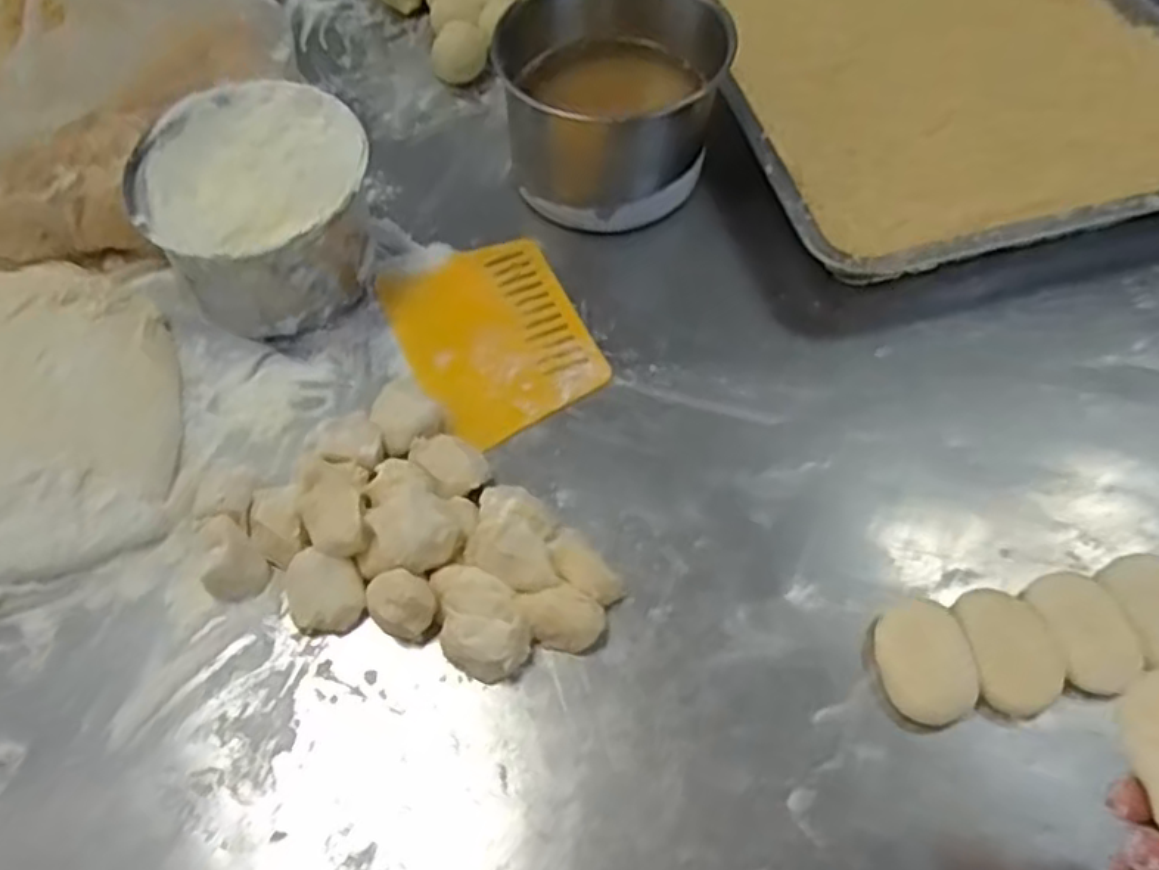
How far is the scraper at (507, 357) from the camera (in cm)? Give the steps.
Edge pixels: (449, 255), (541, 420)
True size ≈ 12.8 cm
Apparent size = sqrt((541 - 449)^2 + (420 - 255)^2) = 189 px
Focal length ≈ 900 px
Depth = focal length * true size / apparent size = 900 * 12.8 / 189 = 61.0 cm
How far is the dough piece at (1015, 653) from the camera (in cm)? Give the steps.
Edge pixels: (987, 588), (1032, 716)
True size ≈ 7.2 cm
Apparent size = sqrt((1032 - 987)^2 + (716 - 588)^2) = 136 px
Depth = focal length * true size / apparent size = 900 * 7.2 / 136 = 47.6 cm
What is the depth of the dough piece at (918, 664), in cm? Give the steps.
Edge pixels: (925, 600), (926, 727)
True size ≈ 6.8 cm
Apparent size = sqrt((926 - 925)^2 + (727 - 600)^2) = 127 px
Depth = focal length * true size / apparent size = 900 * 6.8 / 127 = 48.2 cm
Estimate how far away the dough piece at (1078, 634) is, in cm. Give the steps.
Edge pixels: (1055, 572), (1121, 692)
True size ≈ 7.2 cm
Apparent size = sqrt((1121 - 1055)^2 + (692 - 572)^2) = 137 px
Depth = focal length * true size / apparent size = 900 * 7.2 / 137 = 47.3 cm
